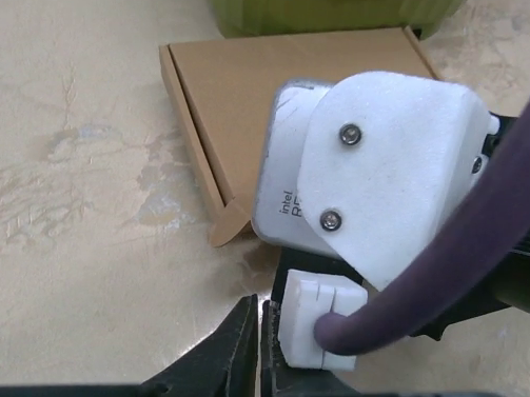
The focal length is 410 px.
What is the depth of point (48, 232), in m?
0.254
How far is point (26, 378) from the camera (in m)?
0.220
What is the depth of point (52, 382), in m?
0.221
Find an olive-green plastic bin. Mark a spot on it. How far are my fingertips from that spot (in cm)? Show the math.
Where the fingertips would meet: at (260, 308), depth ≈ 14.8 cm
Olive-green plastic bin: at (249, 10), depth ≈ 29.3 cm
Forward = object depth - fingertip depth = 29.3 - 14.8 = 14.5 cm
Right of the fingertips ≈ -1.6 cm
Down from the fingertips ≈ -19.0 cm
Total distance = √(forward² + right² + down²) = √(14.5² + (-1.6)² + (-19.0)²) = 24.0 cm
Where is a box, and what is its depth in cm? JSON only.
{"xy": [223, 83], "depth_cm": 26.2}
